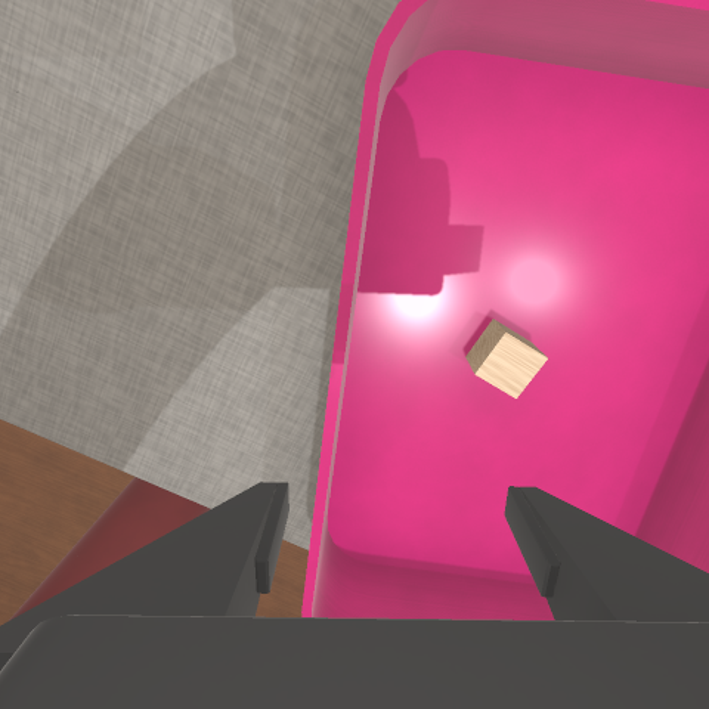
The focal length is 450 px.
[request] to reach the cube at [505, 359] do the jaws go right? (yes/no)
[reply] Yes.
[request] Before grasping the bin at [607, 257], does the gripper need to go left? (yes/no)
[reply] No.
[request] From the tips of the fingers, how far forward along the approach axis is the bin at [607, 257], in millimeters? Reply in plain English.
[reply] The gripper's remaining advance to be level with the bin at [607, 257] is 145 mm.
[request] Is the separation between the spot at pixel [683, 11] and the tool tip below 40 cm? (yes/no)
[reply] Yes.
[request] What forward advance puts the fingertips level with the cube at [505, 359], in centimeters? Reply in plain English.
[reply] Only counting the approach direction, the cube at [505, 359] is forward of the fingertip plane by 12.2 cm.
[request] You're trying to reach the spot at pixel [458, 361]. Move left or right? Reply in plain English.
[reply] Relative to the end effector, the spot at pixel [458, 361] falls on the right.
